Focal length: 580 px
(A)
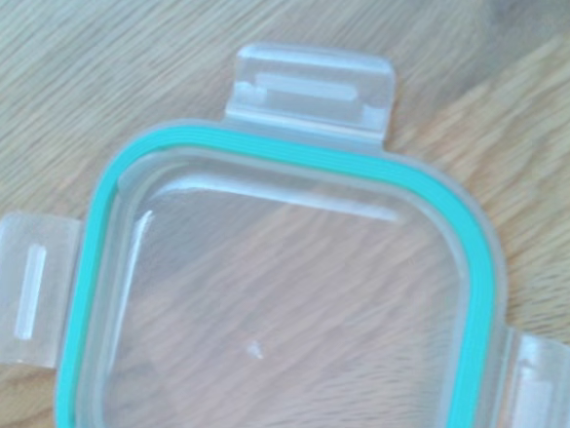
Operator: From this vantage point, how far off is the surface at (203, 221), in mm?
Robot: 186
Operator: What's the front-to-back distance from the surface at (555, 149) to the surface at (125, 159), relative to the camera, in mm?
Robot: 31
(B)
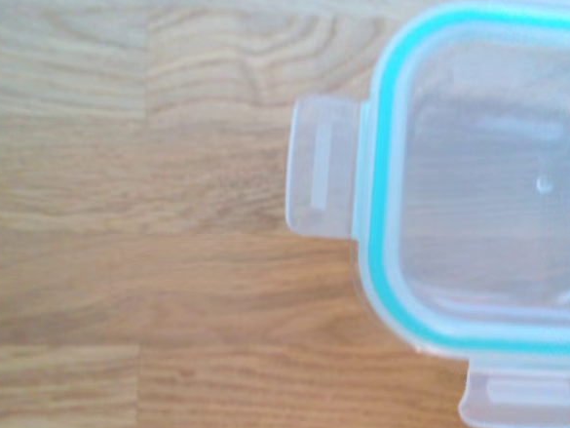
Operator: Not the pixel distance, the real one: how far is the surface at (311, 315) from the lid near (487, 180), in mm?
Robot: 99
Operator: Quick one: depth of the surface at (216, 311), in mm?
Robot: 249
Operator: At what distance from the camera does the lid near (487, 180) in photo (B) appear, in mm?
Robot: 261
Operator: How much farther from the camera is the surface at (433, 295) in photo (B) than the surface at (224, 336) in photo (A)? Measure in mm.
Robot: 74
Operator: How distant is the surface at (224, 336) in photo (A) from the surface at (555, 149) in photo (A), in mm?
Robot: 110
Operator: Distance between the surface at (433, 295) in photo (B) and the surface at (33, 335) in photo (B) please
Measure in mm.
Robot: 169
